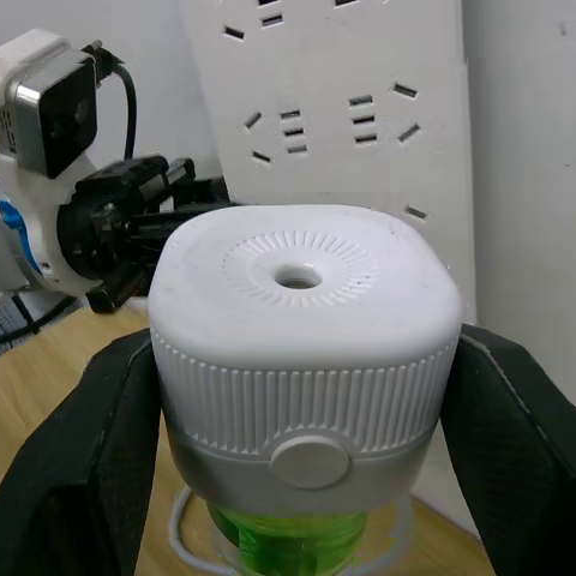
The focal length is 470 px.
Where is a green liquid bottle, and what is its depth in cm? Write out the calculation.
Position in the image: (312, 545)
Edges: (229, 540), (354, 547)
Apparent size = √((354 - 229)² + (547 - 540)²) = 125 px
Real size ≈ 2.9 cm
Depth = focal length · real size / apparent size = 470 · 2.9 / 125 = 10.9 cm
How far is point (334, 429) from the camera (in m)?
0.075
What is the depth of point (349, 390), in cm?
7.2
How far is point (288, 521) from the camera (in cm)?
9.2
